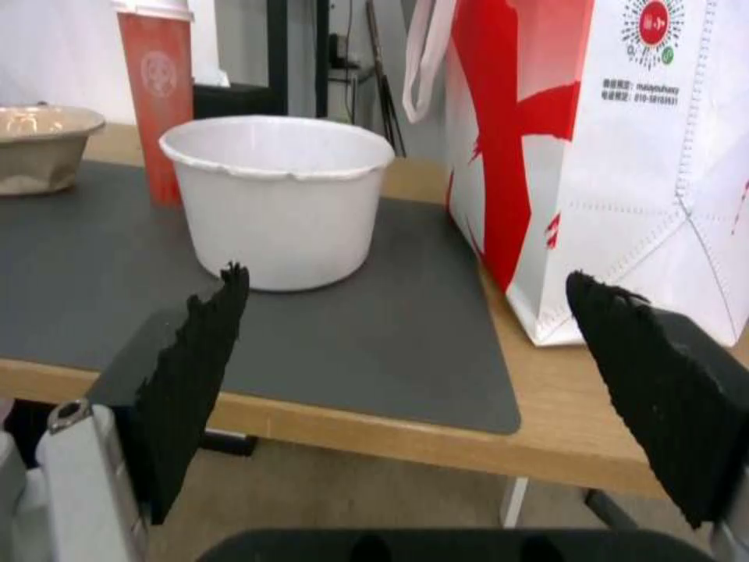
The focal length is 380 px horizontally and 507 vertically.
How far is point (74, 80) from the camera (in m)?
0.888
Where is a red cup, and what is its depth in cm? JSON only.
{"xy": [154, 41], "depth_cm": 44.0}
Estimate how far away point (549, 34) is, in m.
0.284
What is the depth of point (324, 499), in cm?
110.6
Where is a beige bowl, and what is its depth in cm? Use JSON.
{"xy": [43, 137], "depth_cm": 44.7}
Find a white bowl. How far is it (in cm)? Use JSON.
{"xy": [279, 190], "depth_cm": 31.0}
